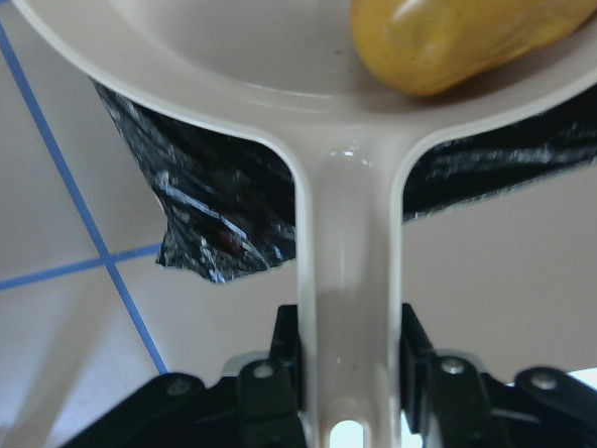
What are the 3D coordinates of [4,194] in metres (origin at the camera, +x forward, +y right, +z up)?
(0.434, -0.267, 0.027)

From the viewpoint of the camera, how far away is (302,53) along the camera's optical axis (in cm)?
18.0

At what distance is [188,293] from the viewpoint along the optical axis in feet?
1.519

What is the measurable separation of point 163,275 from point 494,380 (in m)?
0.388

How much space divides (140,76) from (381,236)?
0.089 m

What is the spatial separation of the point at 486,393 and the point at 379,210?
0.056m

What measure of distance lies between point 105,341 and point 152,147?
279mm

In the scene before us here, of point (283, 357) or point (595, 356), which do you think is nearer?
point (283, 357)

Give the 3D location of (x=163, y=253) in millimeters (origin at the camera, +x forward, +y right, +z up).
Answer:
(331, -93, -21)

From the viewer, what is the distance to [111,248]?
44.9 centimetres

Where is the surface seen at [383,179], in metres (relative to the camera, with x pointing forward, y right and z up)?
(0.134, 0.024, 0.013)

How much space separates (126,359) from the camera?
499 mm

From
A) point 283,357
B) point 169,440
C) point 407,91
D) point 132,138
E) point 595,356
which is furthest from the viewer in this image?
point 595,356

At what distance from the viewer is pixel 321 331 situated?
13.6 cm

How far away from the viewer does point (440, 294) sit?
44.2 centimetres

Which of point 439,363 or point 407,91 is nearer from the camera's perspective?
point 439,363

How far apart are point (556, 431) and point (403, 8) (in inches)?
4.58

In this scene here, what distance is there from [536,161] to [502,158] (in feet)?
0.070

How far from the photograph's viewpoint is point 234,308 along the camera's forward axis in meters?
0.467

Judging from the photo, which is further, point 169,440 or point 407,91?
point 407,91

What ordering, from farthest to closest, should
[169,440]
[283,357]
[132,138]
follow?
1. [132,138]
2. [283,357]
3. [169,440]

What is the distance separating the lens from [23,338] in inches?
19.55

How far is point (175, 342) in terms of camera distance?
1.598 feet
